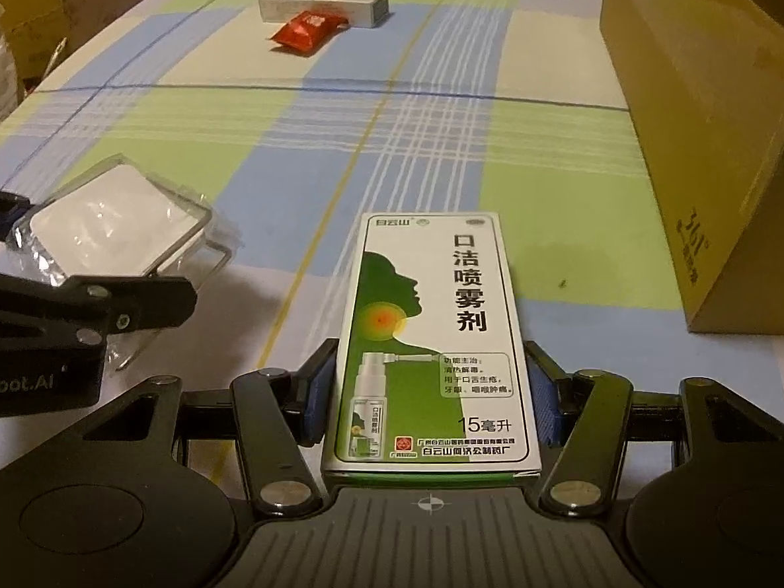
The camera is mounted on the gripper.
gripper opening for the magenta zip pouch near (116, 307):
No magenta zip pouch in this image.
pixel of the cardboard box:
(762, 146)
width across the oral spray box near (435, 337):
4.6 centimetres.
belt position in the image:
No belt visible.
